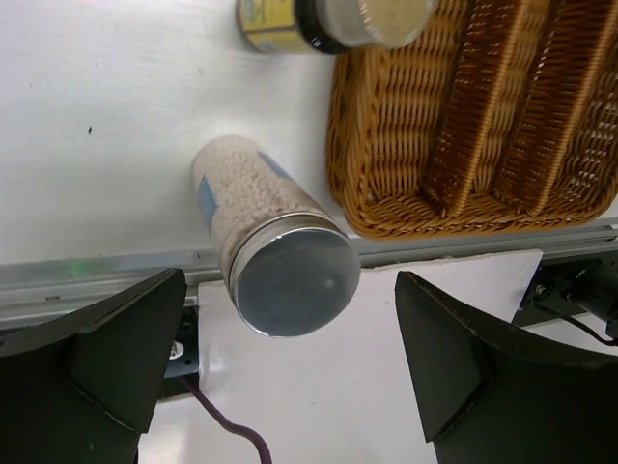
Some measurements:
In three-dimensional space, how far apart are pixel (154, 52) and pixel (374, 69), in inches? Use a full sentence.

Pixel (374, 69) lies at a distance from pixel (154, 52) of about 5.3 in.

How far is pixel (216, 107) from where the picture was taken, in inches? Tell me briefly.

The range from the camera to pixel (216, 107) is 10.1 in.

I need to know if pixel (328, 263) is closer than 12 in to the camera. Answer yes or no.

yes

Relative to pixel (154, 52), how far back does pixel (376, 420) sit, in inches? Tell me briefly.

Relative to pixel (154, 52), pixel (376, 420) is further back by 10.6 in.

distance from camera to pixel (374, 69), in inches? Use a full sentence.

The distance between the camera and pixel (374, 69) comes out to 8.7 in.

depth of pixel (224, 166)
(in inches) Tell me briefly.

Pixel (224, 166) lies at roughly 8.8 in from the camera.

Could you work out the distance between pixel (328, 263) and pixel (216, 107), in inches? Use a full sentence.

The vector from pixel (328, 263) to pixel (216, 107) has a length of 6.0 in.

